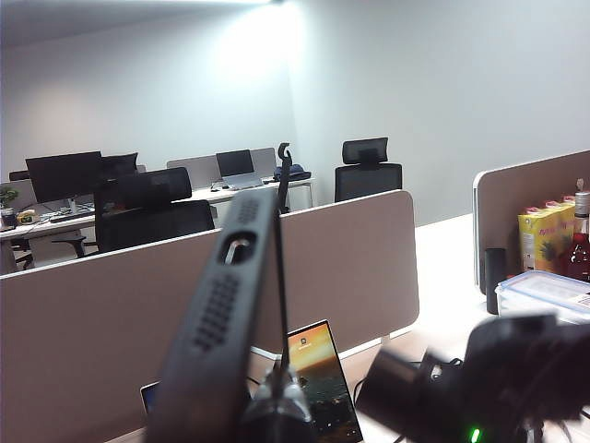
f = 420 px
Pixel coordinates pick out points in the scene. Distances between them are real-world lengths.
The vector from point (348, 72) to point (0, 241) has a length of 3.31 metres.
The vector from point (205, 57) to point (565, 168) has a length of 4.50 metres.
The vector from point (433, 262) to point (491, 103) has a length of 1.57 metres.
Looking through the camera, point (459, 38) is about 2.69 metres away.
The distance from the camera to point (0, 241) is 3.41 metres.
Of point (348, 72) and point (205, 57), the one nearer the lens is point (348, 72).
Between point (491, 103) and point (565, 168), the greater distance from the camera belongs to point (491, 103).
